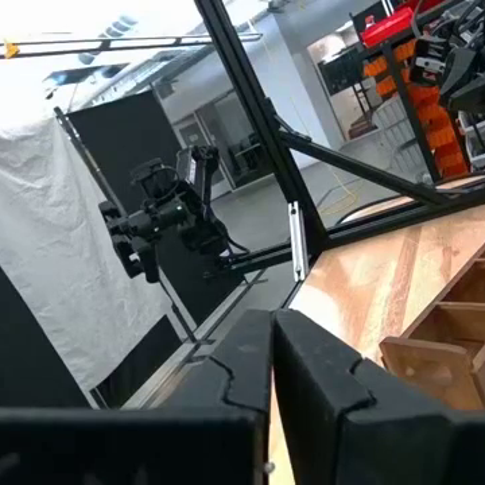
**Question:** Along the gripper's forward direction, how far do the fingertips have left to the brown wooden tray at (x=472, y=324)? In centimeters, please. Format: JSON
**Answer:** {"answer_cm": 21.9}

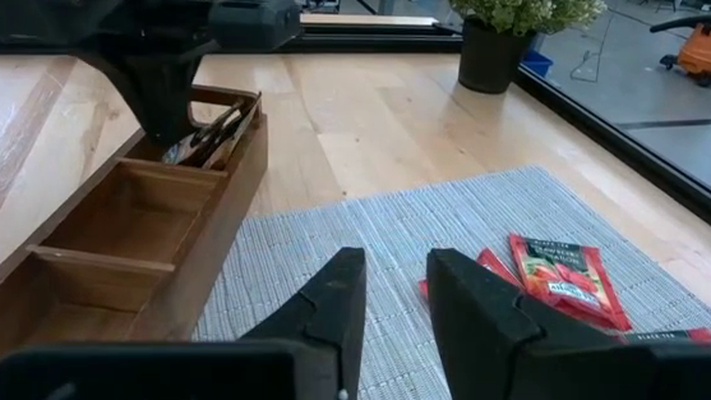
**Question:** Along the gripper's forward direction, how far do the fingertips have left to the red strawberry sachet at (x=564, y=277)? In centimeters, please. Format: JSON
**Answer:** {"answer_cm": 13.9}

